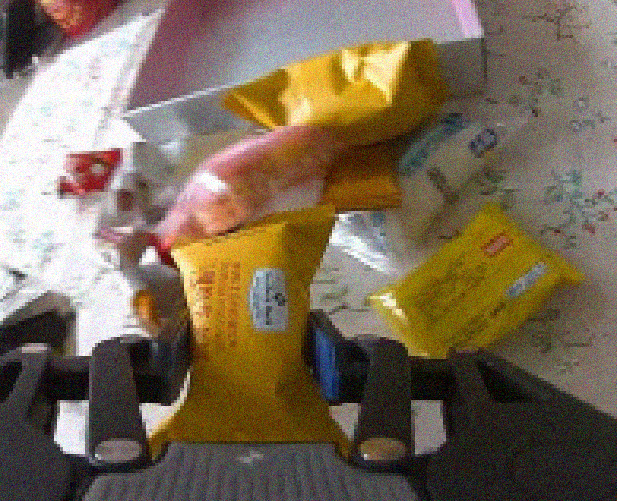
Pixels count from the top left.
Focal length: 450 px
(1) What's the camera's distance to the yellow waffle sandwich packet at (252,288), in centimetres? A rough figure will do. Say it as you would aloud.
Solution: twelve centimetres
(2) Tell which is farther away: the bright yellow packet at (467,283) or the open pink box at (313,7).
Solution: the open pink box
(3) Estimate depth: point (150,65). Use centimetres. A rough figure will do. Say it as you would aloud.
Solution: thirty-one centimetres
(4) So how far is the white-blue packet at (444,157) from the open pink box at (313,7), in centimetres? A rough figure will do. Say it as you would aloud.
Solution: twenty centimetres
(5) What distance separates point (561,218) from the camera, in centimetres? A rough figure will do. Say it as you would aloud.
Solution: nineteen centimetres
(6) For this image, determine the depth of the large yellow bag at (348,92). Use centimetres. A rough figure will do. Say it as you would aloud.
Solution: twenty centimetres
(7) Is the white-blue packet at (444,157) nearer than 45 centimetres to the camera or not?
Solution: yes
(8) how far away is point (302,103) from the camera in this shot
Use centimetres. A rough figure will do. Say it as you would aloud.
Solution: twenty-one centimetres
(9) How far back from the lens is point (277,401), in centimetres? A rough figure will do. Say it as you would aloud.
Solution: eleven centimetres
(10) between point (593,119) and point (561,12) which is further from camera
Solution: point (561,12)
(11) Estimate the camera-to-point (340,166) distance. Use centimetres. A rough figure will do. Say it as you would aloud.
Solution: twenty-two centimetres
